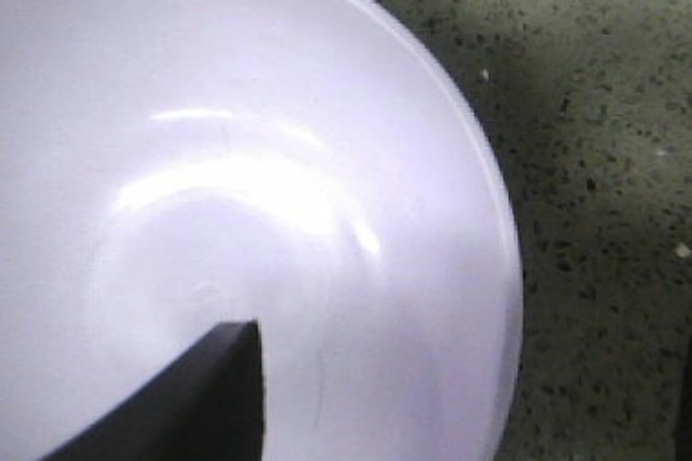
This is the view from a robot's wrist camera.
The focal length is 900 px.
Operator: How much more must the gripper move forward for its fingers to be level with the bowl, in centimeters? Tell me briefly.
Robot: Around 9 cm forward.
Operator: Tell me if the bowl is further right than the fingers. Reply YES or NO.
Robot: NO
